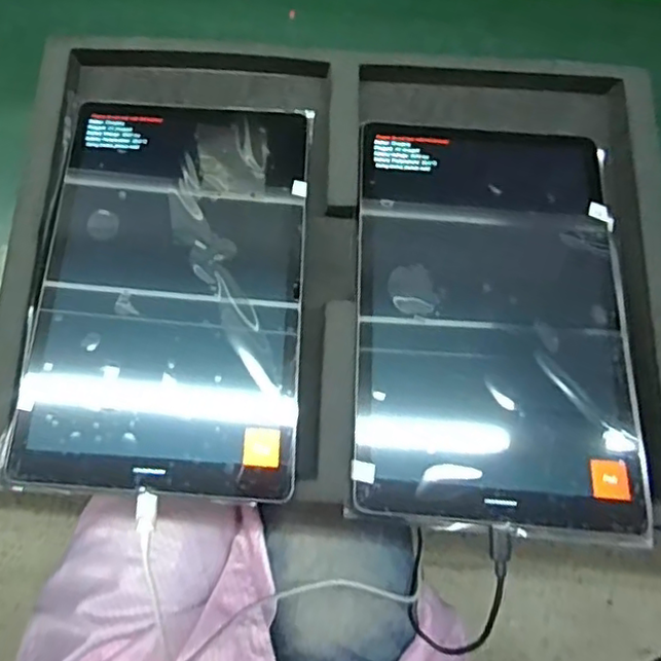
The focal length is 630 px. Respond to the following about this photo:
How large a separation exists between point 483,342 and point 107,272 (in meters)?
0.245

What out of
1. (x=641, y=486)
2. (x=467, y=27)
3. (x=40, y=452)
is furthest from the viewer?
(x=467, y=27)

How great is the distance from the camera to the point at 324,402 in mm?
401

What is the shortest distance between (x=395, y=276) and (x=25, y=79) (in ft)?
1.069

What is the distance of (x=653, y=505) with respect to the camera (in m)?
0.415

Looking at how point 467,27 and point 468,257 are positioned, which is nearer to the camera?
point 468,257

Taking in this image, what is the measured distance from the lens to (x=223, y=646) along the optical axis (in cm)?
50.2

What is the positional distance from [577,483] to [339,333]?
15.9 cm

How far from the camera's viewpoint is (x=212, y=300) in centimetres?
40.2

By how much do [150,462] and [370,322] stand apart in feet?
0.514

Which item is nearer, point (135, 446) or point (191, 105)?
point (135, 446)

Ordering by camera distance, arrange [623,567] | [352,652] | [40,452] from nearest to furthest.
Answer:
[40,452]
[352,652]
[623,567]

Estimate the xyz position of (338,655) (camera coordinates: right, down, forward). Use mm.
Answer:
(1, 243, 557)

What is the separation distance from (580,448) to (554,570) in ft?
2.816

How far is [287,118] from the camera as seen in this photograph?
0.437 metres

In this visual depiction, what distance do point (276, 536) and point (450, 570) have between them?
64.4cm

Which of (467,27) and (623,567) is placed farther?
(623,567)

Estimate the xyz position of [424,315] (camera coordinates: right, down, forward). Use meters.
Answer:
(0.057, -0.015, 0.416)

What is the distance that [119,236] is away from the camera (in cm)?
40.6

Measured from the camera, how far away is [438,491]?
1.292ft

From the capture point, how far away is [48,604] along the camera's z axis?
0.572 metres

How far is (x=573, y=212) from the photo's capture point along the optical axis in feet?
1.449

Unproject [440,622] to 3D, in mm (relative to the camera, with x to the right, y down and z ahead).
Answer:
(87, 234, 606)
